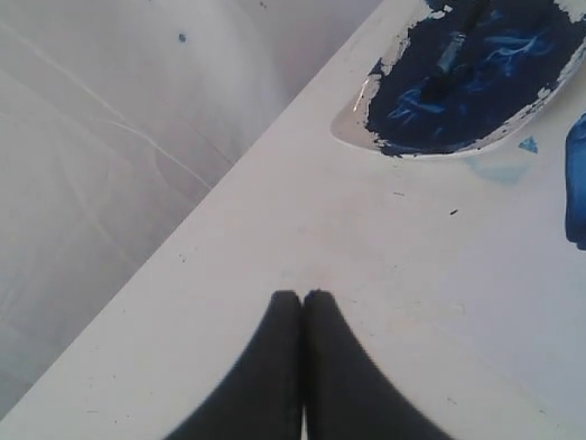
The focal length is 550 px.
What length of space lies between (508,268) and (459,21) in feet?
1.039

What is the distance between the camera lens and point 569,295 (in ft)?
1.088

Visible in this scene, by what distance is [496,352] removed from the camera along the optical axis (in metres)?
0.340

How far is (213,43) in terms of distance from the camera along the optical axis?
74.0cm

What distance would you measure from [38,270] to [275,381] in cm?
74.5

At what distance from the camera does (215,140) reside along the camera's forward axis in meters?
0.795

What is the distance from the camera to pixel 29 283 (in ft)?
2.451

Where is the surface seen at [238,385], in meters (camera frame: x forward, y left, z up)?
(0.081, 0.008, -0.024)

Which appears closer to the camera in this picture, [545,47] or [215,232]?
[545,47]

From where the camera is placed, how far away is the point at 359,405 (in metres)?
0.076

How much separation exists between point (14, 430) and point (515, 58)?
651 millimetres

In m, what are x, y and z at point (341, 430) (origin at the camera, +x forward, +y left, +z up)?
(0.070, -0.006, -0.026)

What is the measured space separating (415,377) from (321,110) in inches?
15.55

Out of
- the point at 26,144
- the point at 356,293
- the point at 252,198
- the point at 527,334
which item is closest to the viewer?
the point at 527,334

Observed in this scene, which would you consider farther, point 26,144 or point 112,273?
point 112,273

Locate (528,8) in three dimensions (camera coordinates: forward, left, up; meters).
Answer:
(0.512, -0.222, 0.200)

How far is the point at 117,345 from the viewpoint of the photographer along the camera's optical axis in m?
0.617

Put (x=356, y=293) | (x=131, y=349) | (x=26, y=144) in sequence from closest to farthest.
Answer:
(x=356, y=293) → (x=131, y=349) → (x=26, y=144)

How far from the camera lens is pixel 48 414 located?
2.013ft

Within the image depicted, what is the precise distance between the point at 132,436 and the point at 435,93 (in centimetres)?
41.8

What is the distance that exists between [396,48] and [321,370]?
1.922 ft

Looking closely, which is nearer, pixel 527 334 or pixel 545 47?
pixel 527 334

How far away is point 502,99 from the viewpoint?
1.501ft
